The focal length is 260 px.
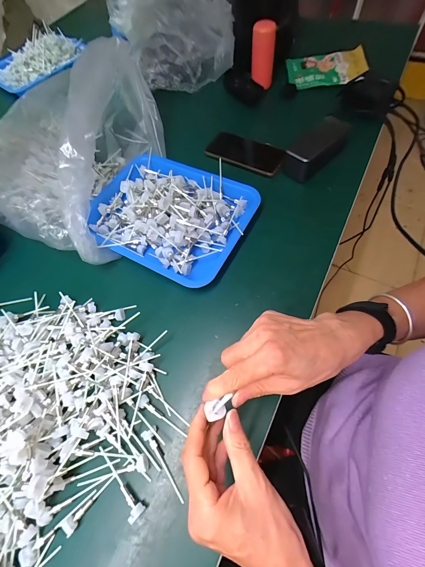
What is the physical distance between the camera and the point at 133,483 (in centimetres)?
31.4

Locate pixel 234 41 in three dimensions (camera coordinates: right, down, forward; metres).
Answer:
(0.049, -0.556, 0.602)

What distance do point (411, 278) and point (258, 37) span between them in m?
1.129

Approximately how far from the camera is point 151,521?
293 mm

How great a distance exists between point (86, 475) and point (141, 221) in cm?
36.0

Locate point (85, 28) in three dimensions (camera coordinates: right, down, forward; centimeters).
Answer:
(-51.7, -103.6, 106.5)

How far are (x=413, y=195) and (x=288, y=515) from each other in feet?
6.187

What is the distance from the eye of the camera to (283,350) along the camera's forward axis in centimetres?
22.7

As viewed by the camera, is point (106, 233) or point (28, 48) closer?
point (106, 233)

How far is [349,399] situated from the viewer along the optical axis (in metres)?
0.383

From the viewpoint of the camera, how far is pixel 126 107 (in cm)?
56.6

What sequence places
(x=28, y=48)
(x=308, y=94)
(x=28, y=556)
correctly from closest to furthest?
(x=28, y=556), (x=308, y=94), (x=28, y=48)

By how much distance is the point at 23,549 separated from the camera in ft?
0.930

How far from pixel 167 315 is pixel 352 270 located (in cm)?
113.5

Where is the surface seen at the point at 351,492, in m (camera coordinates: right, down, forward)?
(0.162, 0.244, 0.306)

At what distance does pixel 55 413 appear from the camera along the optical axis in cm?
33.7

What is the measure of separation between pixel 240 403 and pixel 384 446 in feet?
0.438

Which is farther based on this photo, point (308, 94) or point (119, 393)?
point (308, 94)

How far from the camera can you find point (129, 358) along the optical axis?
362mm

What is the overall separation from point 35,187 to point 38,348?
1.002 ft

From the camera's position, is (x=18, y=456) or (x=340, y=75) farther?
(x=340, y=75)

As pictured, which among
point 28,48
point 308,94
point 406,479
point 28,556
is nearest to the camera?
point 406,479

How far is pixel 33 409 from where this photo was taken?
0.321 meters
